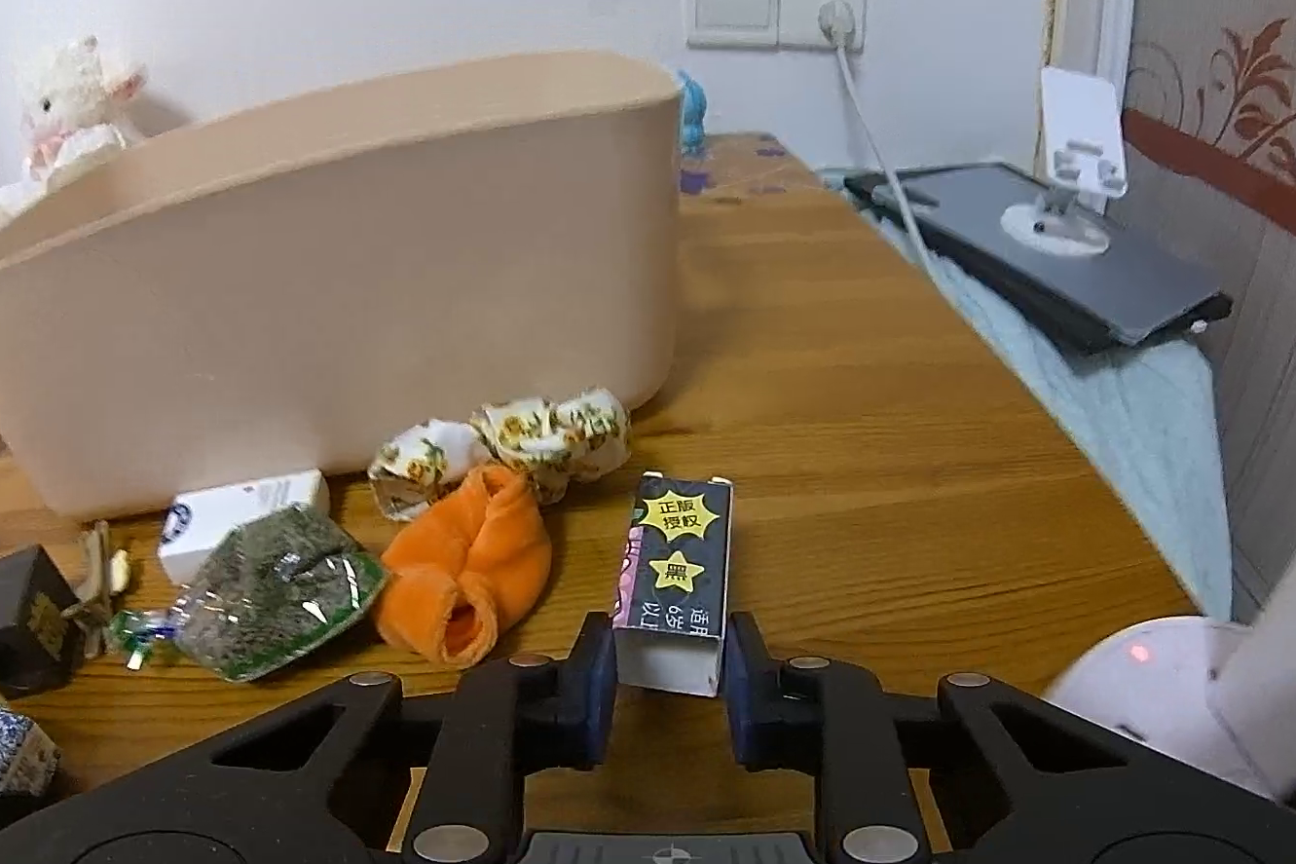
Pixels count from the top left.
<question>Ranking the fluffy white plush toy and the orange cloth by distance from the camera, which comes out farther?
A) the orange cloth B) the fluffy white plush toy</question>
<answer>B</answer>
<question>Edge to edge, how wide is the orange cloth?
A) 0.018m B) 0.181m C) 0.039m D) 0.084m</question>
<answer>C</answer>
<question>Please determine how far apart the fluffy white plush toy at pixel [92, 98] and the orange cloth at pixel [471, 564] are.
A) 2.049m B) 1.114m C) 0.329m D) 0.606m</question>
<answer>D</answer>
